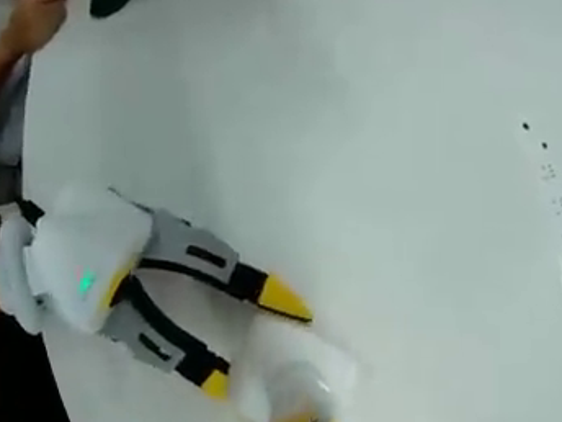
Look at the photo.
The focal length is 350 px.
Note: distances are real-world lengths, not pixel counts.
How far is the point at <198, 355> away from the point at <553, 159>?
43 cm
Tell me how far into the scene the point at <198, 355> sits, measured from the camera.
22 cm
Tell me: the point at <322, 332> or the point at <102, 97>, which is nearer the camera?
the point at <322, 332>
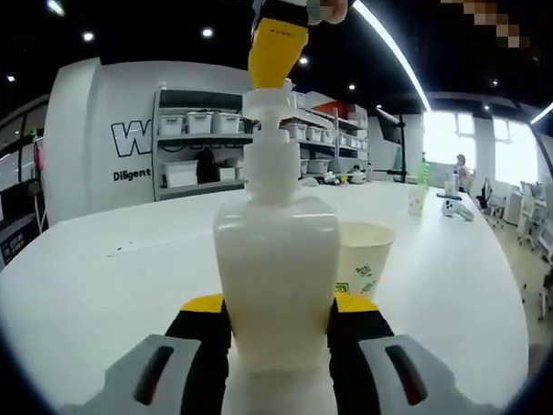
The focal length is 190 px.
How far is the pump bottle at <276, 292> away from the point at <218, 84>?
342 cm
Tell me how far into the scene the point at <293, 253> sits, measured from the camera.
8 cm
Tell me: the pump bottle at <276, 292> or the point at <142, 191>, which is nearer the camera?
the pump bottle at <276, 292>
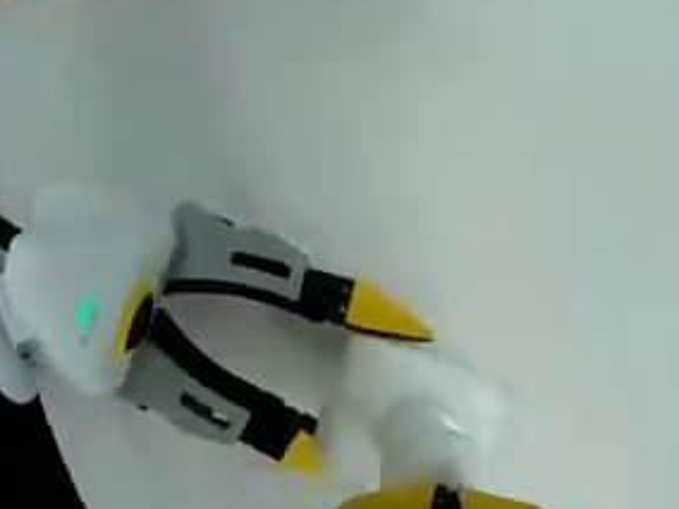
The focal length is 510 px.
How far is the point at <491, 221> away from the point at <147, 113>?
25 cm
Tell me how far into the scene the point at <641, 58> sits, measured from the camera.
31 cm
